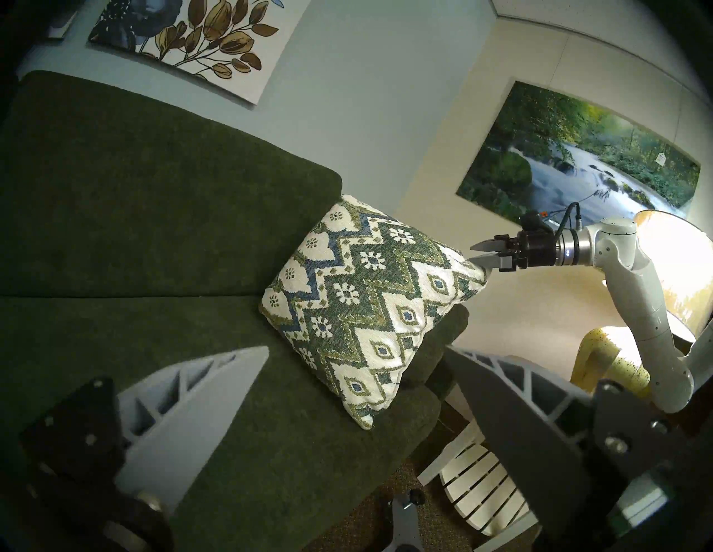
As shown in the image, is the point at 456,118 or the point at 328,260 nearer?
the point at 328,260

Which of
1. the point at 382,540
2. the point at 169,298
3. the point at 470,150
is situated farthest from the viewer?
the point at 470,150

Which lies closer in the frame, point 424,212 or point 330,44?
point 330,44

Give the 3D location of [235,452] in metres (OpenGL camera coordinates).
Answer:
(-0.178, -0.259, -0.364)

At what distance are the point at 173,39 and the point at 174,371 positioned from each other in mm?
1025

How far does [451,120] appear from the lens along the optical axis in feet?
5.512

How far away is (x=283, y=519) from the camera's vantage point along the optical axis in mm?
326

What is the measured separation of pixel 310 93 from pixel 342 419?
1176 mm

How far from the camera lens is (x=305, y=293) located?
1.881 ft

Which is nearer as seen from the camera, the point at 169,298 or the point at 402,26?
the point at 169,298

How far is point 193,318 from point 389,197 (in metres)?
1.487

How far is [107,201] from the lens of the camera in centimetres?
45.0

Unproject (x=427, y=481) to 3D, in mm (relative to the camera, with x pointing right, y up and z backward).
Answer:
(304, -858, -1038)

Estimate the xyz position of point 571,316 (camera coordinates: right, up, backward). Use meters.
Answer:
(1.116, -0.202, -1.268)

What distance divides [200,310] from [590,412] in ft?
2.300

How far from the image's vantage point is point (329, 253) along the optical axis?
1.875ft

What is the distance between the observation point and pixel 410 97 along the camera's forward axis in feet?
4.592

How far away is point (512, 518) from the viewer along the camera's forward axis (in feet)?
2.909

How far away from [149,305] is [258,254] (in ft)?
0.989

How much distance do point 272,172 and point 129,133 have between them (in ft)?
1.199

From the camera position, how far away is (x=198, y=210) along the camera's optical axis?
0.601m

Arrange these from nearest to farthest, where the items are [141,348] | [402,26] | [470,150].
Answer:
[141,348], [402,26], [470,150]

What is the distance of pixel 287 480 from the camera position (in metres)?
0.371
